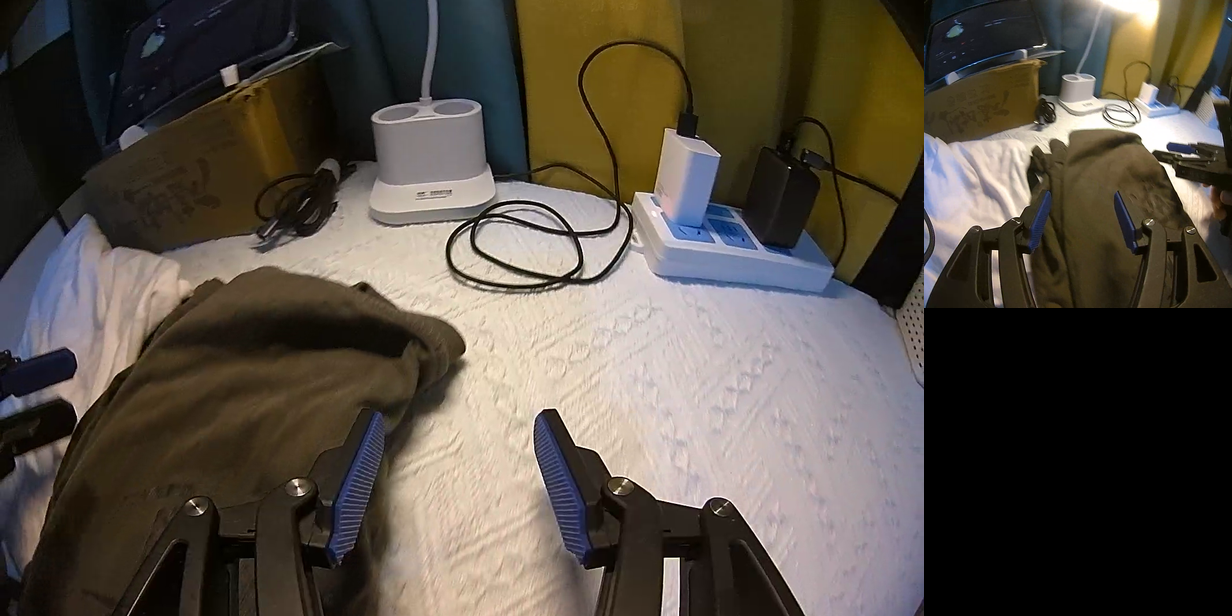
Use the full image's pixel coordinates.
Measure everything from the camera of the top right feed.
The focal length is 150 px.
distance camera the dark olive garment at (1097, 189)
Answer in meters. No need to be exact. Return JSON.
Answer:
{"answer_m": 0.17}
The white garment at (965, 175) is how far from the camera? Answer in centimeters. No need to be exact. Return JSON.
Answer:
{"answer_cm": 14}
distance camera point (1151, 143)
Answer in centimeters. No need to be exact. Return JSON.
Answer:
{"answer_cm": 29}
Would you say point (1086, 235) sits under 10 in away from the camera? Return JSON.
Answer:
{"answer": true}
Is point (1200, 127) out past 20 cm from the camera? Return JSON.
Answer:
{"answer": true}
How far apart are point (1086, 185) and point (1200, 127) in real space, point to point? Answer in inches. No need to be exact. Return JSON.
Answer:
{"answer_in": 20}
